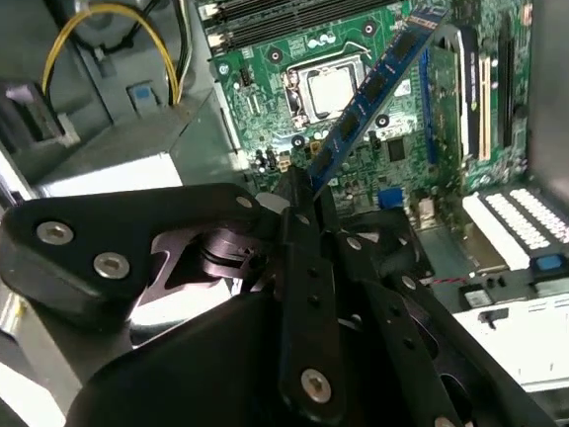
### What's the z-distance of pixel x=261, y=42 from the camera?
Around 31 centimeters

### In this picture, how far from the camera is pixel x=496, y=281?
Around 26 centimeters

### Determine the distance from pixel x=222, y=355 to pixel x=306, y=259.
Around 3 centimeters

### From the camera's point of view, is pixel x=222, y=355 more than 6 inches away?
Nope

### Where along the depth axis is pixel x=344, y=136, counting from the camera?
Around 15 centimeters

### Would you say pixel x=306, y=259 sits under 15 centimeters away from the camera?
Yep

